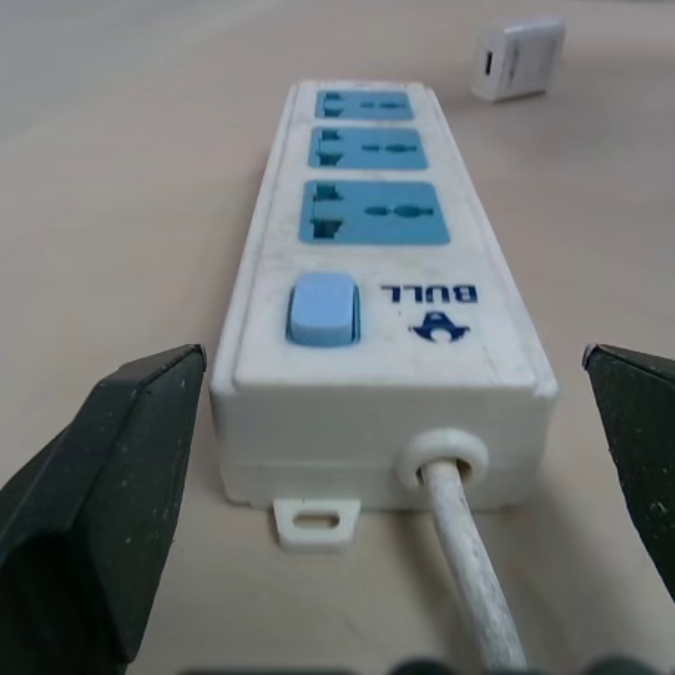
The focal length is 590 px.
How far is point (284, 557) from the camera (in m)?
0.107
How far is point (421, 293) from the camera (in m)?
0.114
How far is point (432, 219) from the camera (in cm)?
14.0
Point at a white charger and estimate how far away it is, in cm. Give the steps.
Location: (516, 59)
Edges: (517, 24), (517, 96)
Apparent size = 96 - 24 = 72 px
Physical size: about 3.7 cm
Depth = focal length * physical size / apparent size = 590 * 3.7 / 72 = 30.3 cm
